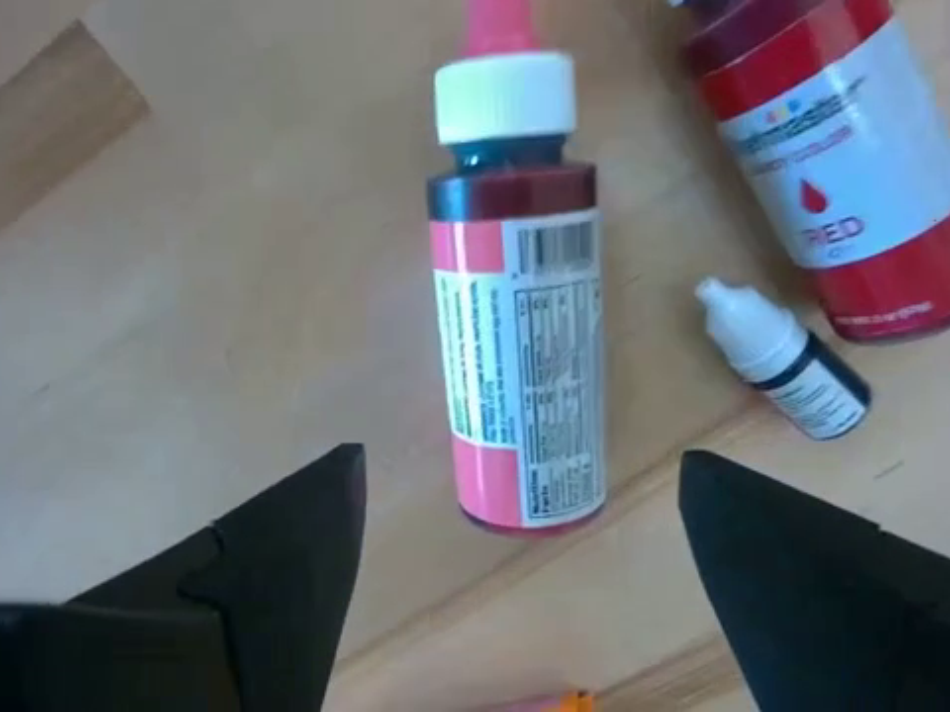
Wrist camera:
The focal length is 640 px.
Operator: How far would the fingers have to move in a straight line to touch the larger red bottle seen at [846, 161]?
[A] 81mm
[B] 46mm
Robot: A
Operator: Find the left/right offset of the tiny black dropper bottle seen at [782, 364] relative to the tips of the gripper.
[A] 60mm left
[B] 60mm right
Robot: B
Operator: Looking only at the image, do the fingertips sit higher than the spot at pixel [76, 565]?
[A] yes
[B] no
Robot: A
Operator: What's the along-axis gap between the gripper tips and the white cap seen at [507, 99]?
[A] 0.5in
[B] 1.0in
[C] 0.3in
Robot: B
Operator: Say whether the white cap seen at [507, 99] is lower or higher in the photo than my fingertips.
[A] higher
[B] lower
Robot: A
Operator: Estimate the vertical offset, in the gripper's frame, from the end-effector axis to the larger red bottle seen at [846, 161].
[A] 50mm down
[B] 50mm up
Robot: B
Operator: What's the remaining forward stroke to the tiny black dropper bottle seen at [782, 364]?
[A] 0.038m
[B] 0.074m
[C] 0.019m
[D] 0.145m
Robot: A
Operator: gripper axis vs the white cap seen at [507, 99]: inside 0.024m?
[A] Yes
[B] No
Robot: B
